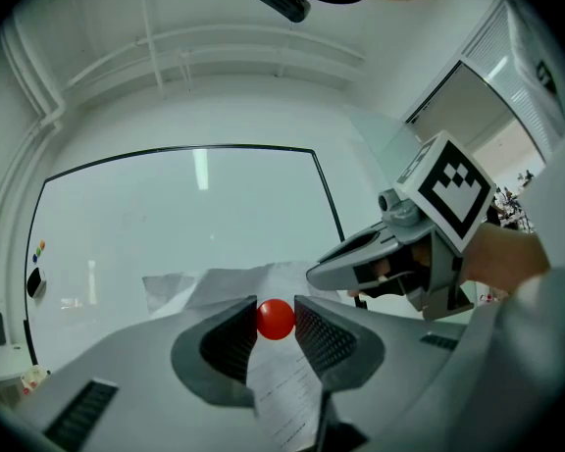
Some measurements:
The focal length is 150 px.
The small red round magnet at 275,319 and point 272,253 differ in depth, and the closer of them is the small red round magnet at 275,319.
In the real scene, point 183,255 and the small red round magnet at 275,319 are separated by 30cm, point to point.
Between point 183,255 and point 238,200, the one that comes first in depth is point 183,255.
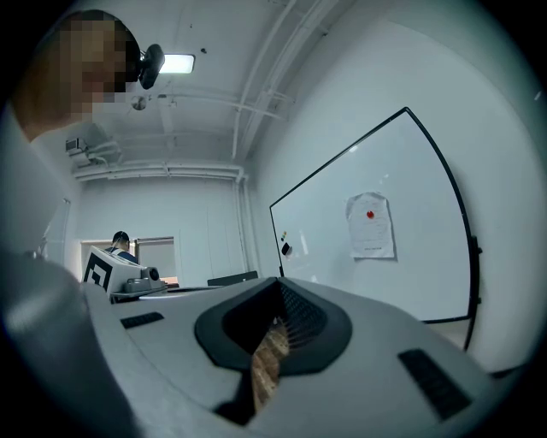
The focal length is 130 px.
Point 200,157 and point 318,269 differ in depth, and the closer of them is point 318,269.
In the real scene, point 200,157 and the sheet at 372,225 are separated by 229cm, point to point.
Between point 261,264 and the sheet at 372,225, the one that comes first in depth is the sheet at 372,225.
